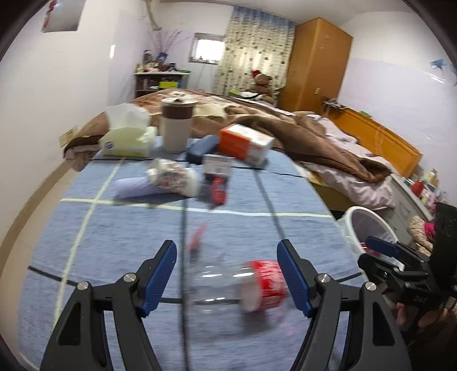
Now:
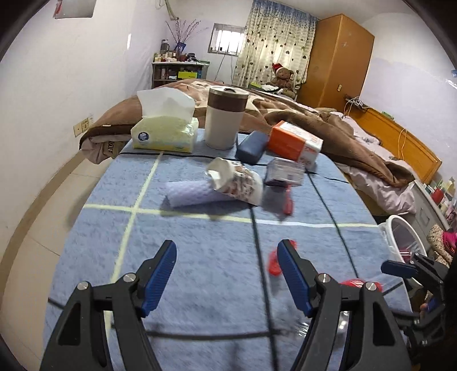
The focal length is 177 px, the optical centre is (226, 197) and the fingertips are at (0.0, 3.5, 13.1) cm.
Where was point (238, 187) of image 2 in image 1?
[169, 181]
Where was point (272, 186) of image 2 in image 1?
[208, 180]
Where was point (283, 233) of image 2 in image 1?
[210, 219]
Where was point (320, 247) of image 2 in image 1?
[248, 233]
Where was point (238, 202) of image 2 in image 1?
[175, 194]
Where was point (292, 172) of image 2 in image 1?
[221, 166]
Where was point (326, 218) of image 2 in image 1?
[263, 208]
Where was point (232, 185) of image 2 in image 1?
[163, 179]
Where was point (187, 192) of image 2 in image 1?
[131, 186]
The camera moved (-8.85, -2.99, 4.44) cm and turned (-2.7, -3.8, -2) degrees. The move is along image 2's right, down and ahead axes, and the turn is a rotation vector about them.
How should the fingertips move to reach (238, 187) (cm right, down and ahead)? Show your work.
Same point in image 1: (169, 181)
Lens distortion: small
With the camera's turn undone = (169, 181) rotated by (2.7, 3.8, 2) degrees = (182, 171)
Disparity in x = 182 - 238 = -56 px
Pixels from centre = 182 - 226 = -44 px
Depth = (focal length * move right - pixels from centre * move ahead) / disparity = (177 * (-8.85) - (-44) * 4.44) / (-56) = (-1566.45 - (-195.36)) / (-56) = -1371.09 / (-56) = 24.5 cm
Right of the camera = (x - centre x) * depth / focal length = (238 - 226) * 24.5 / 177 = 1.7 cm
Down from the camera = (y - centre y) * depth / focal length = (187 - 197) * 24.5 / 177 = -1.4 cm
From the fingertips = (right, down, depth) - fingertips = (1.7, -1.4, 24.5) - (0.0, 3.5, 13.1) = (1.7, -4.9, 11.4) cm
Between the fingers? no
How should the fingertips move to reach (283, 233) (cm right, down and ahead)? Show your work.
Same point in image 1: (210, 219)
Lens distortion: small
With the camera's turn undone = (210, 219) rotated by (2.7, 3.8, 2) degrees = (221, 210)
Disparity in x = 221 - 283 = -62 px
Pixels from centre = 221 - 226 = -5 px
Depth = (focal length * move right - pixels from centre * move ahead) / disparity = (177 * (-8.85) - (-5) * 4.44) / (-62) = (-1566.45 - (-22.2)) / (-62) = -1544.25 / (-62) = 24.9 cm
Right of the camera ≈ 8.6 cm
Down from the camera ≈ 5.4 cm
From the fingertips = (right, down, depth) - fingertips = (8.6, 5.4, 24.9) - (0.0, 3.5, 13.1) = (8.6, 1.9, 11.8) cm
Between the fingers? no
